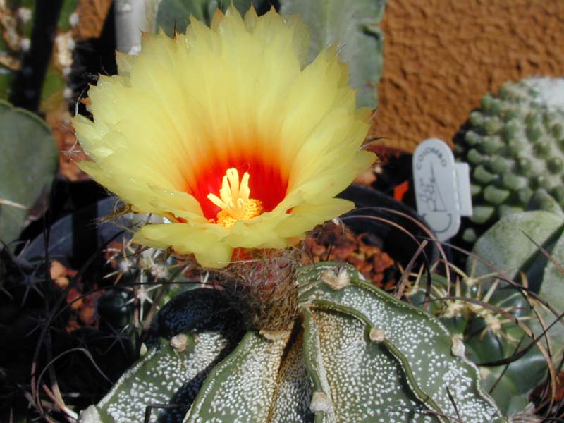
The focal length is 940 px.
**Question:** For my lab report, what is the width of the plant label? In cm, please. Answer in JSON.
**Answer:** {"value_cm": 1.8}

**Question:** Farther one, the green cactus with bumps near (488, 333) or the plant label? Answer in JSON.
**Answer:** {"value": "plant label"}

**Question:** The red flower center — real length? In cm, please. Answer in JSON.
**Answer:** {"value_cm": 2.3}

